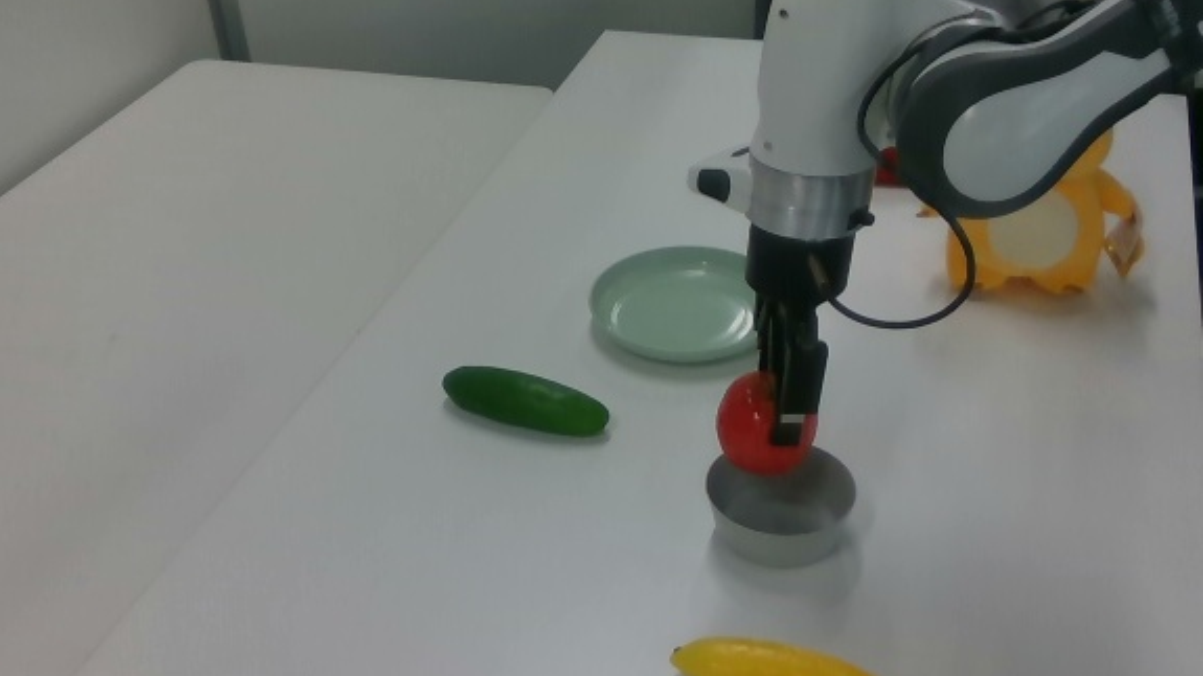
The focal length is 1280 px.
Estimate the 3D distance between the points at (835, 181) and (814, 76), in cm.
7.4
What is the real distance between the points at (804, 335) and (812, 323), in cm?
1.3
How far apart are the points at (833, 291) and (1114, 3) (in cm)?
26.6
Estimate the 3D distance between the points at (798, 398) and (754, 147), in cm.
18.6
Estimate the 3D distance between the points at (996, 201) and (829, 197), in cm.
12.4
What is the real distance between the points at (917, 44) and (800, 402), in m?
0.260
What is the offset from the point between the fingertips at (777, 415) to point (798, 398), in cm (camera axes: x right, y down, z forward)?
0.1, -1.4, -7.6
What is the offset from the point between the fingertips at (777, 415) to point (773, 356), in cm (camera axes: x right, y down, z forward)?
-1.6, -4.5, -6.6
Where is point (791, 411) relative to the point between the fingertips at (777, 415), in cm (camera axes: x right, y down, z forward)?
-0.5, -0.5, -8.1
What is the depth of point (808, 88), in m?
0.820
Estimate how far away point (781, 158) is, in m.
0.854
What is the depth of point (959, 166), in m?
0.749
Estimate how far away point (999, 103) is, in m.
0.733
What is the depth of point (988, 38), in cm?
77.9
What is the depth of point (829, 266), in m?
0.895
